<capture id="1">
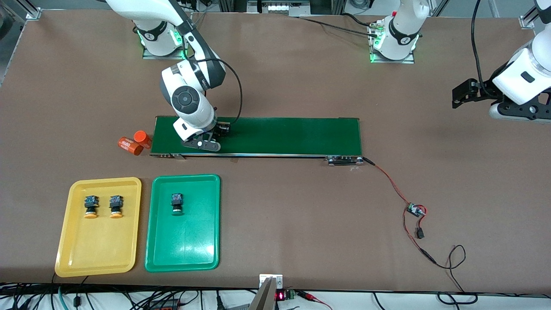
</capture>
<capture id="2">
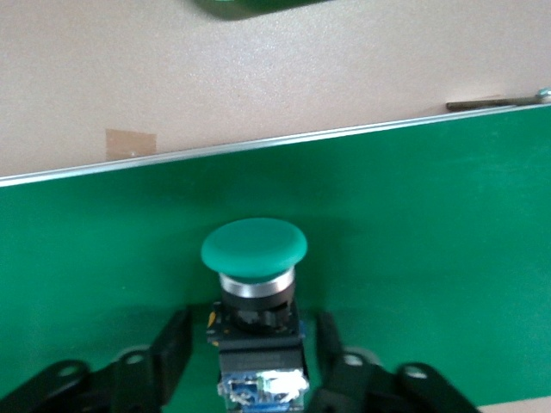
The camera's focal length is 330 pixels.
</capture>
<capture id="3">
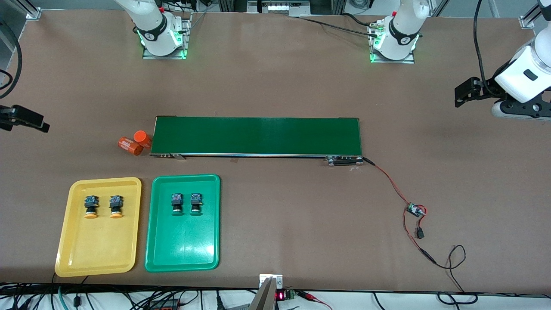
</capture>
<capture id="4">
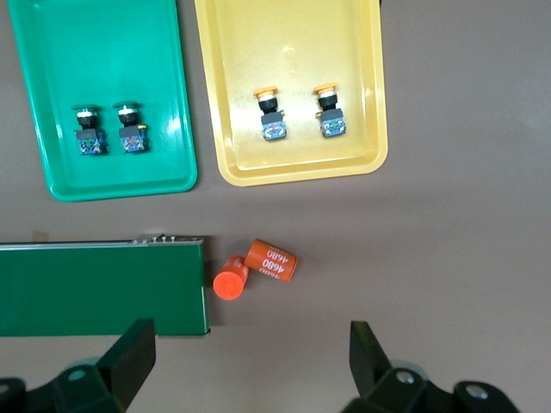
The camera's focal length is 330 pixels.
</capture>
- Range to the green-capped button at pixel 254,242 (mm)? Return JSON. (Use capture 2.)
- {"value_mm": 123}
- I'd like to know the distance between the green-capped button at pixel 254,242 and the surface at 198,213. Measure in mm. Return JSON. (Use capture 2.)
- {"value_mm": 29}
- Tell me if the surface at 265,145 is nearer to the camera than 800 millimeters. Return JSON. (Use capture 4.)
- {"value": true}
